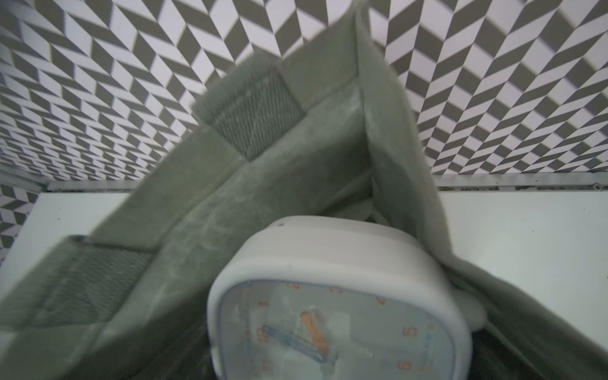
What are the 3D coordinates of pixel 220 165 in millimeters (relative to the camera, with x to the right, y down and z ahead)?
(-49, -15, 111)

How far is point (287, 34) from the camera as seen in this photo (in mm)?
187

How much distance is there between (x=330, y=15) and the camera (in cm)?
17.1

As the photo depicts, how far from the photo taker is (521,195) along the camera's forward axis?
347 millimetres

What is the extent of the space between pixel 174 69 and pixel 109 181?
0.41 meters

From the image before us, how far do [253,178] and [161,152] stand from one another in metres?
0.35

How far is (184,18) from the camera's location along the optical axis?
18.2 centimetres

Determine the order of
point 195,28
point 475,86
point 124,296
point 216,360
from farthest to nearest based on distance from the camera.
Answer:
point 475,86 > point 195,28 > point 124,296 > point 216,360

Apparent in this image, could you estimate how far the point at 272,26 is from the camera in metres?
0.18

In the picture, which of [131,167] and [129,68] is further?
[131,167]

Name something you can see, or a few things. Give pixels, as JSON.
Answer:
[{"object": "white alarm clock", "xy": [335, 313]}]

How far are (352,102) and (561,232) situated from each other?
0.42 meters

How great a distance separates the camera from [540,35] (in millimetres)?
171

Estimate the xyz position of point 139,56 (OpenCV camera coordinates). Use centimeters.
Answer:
(-18.0, -13.4, 21.8)

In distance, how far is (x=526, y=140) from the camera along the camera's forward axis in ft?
0.92

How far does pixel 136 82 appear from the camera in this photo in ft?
0.82

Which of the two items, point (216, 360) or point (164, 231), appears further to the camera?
point (164, 231)

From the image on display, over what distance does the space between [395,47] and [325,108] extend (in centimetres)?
12.7
